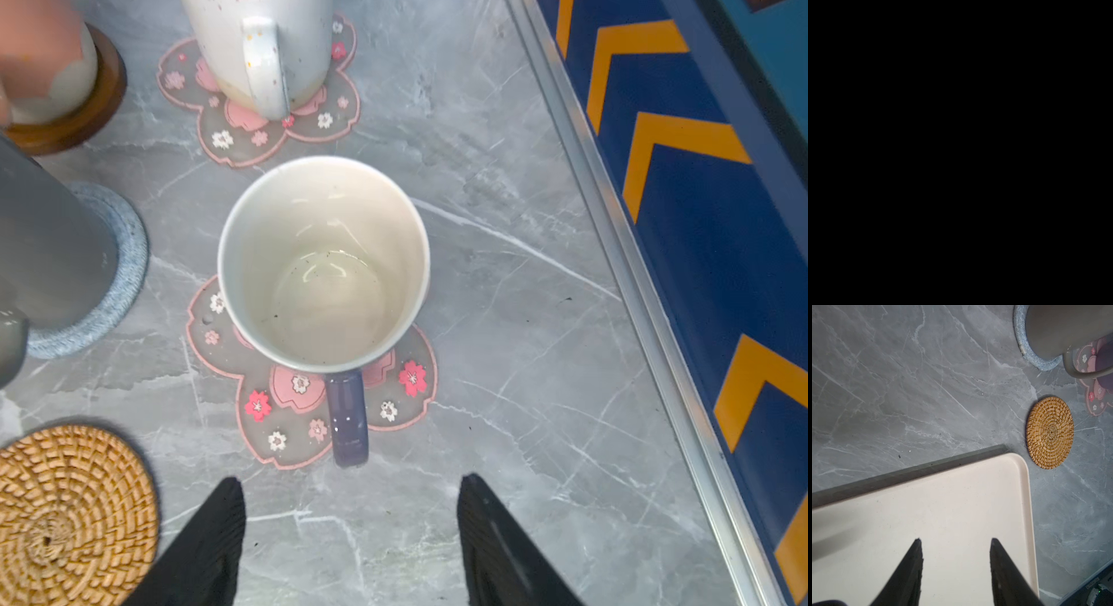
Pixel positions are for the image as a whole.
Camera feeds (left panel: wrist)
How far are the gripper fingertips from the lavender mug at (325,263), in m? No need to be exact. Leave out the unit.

0.16

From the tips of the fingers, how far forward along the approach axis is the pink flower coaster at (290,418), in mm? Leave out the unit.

102

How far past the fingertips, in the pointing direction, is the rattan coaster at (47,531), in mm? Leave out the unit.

61

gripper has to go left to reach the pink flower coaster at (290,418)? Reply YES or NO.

YES.

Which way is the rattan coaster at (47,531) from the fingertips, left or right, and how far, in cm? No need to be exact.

15 to the left

